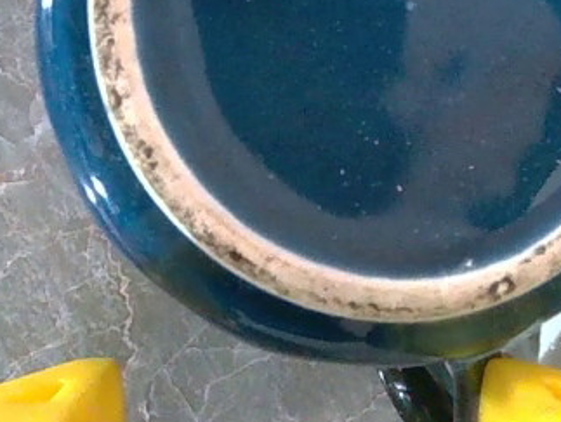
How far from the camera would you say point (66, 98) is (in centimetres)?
7.1

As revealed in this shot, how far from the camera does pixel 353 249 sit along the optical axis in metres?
0.073

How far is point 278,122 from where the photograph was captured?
74 millimetres

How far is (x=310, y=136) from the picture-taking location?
0.075m

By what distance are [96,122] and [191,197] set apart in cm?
1.3

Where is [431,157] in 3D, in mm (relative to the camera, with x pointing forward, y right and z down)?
(76, 17, -6)

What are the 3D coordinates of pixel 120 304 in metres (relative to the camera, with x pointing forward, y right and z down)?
(0.156, -0.036, 0.021)

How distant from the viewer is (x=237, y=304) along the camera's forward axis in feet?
0.240

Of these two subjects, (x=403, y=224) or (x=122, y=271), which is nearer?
(x=403, y=224)

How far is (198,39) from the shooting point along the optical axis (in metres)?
0.073

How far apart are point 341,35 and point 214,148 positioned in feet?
0.064

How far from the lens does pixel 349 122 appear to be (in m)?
0.075

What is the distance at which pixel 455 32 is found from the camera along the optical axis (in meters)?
0.076

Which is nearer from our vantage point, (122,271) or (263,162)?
(263,162)

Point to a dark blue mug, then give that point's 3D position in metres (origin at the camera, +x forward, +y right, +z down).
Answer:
(382, 21), at (0.076, 0.012, -0.022)

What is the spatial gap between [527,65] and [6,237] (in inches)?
4.69

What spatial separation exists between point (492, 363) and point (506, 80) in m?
0.038
